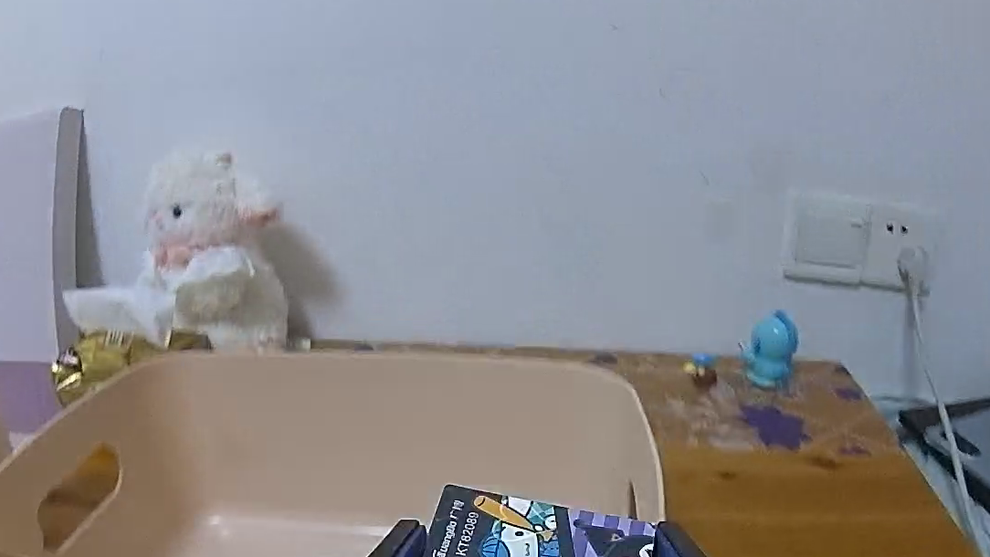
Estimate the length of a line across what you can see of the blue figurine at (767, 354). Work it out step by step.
True size: about 7.1 cm
Opposite edges: (760, 387), (778, 310)
Size in pixels = sqrt((778 - 760)^2 + (387 - 310)^2) = 79 px
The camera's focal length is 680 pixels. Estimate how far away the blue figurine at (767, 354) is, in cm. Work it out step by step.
Distance = focal length * true size / size in pixels = 680 * 7.1 / 79 = 61.1 cm
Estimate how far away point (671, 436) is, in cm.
50.9
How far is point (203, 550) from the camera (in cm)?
36.6
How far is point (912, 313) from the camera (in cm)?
63.1
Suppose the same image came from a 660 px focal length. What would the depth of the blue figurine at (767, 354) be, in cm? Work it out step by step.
Distance = focal length * true size / size in pixels = 660 * 7.1 / 79 = 59.3 cm
